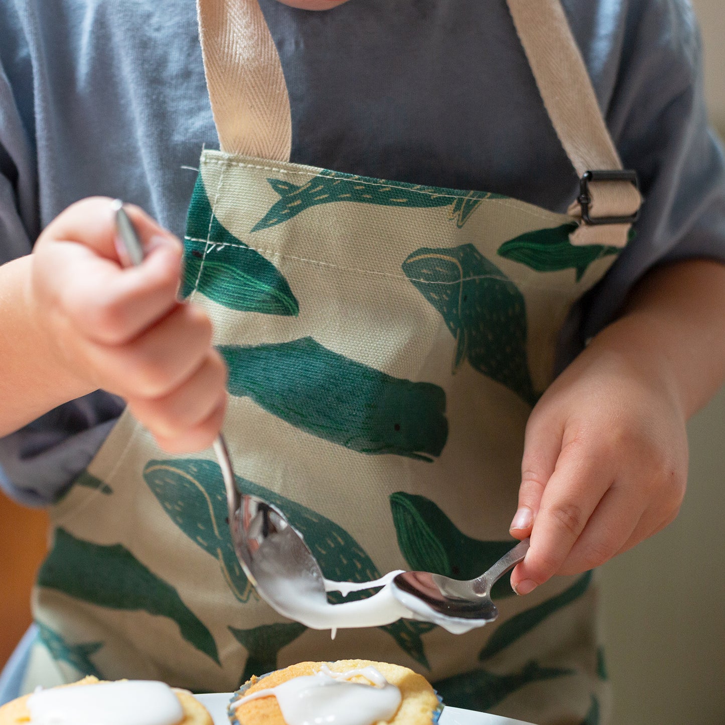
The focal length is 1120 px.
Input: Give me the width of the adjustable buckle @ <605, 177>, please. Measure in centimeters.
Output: around 3.6 cm
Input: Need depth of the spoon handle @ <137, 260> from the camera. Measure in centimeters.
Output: around 42.2 cm
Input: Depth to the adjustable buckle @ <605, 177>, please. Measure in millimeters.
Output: around 619 mm
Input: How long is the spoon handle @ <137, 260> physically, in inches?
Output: around 4.9 in
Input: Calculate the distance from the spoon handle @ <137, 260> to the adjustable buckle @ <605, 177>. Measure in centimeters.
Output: around 30.1 cm
